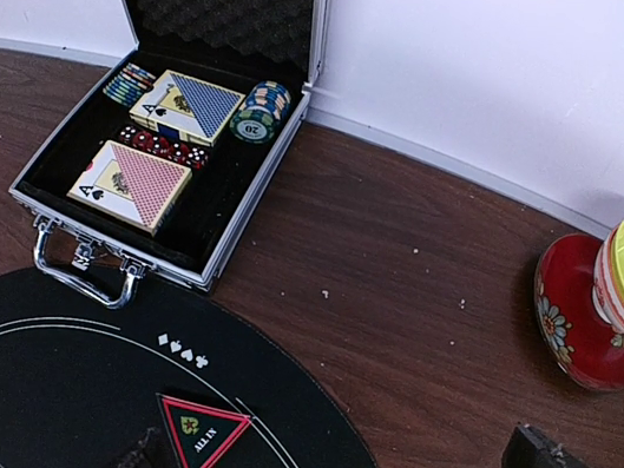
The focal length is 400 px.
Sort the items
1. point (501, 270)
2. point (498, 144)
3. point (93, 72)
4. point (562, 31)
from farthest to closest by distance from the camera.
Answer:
point (93, 72)
point (498, 144)
point (501, 270)
point (562, 31)

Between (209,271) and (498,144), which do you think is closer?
(209,271)

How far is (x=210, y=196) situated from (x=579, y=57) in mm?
328

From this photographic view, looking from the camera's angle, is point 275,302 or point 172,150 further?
point 172,150

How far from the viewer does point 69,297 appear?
0.894ft

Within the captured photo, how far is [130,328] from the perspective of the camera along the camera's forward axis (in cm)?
26.8

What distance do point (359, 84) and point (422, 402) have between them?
0.950 ft

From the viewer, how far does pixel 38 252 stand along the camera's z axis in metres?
0.271

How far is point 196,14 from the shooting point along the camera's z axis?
33.1 centimetres

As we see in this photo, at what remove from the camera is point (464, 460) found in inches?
9.67

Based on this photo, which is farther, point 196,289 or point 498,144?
point 498,144

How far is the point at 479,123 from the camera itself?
35.6 centimetres

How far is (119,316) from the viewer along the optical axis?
271 millimetres

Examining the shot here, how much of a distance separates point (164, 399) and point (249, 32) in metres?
0.314

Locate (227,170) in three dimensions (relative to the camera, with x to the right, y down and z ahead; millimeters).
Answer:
(-72, -54, 332)

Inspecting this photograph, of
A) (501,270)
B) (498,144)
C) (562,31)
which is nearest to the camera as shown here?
(562,31)

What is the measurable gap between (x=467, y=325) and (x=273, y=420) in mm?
168

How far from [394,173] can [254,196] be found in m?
0.137

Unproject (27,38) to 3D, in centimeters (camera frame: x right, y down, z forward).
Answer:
(-42.2, -28.9, 44.0)

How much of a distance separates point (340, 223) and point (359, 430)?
16.5 cm

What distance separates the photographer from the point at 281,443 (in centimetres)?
24.2

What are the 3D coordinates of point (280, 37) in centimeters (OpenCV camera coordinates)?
(-3.0, -17.5, 32.7)

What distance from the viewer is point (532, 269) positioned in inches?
13.01
